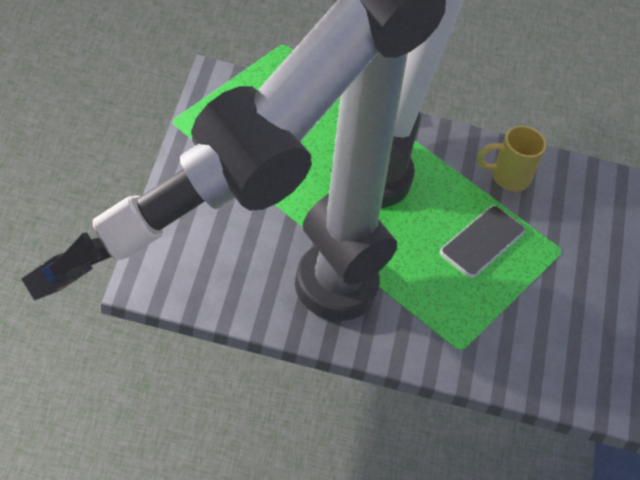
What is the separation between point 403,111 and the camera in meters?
1.959

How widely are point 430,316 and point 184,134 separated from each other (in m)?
0.494

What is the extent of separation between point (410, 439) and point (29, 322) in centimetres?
78.3

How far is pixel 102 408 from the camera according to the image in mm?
2555

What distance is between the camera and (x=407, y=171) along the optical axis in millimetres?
2112

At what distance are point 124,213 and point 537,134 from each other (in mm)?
879

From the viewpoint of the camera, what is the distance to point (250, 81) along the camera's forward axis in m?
2.227

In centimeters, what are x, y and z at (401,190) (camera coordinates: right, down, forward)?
(12.7, -7.7, 209.0)

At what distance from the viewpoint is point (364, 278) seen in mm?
1906

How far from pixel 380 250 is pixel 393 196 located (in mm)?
234

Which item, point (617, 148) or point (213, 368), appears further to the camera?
point (617, 148)

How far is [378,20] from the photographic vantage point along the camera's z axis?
4.761ft

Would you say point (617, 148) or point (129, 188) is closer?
point (129, 188)

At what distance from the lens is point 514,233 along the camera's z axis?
210.4 centimetres

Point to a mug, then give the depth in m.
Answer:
[515,158], 2.113 m

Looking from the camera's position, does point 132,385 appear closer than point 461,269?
No

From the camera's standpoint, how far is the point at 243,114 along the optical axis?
144.9 centimetres

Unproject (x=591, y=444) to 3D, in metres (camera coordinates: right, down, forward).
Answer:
(0.540, 0.407, 2.671)
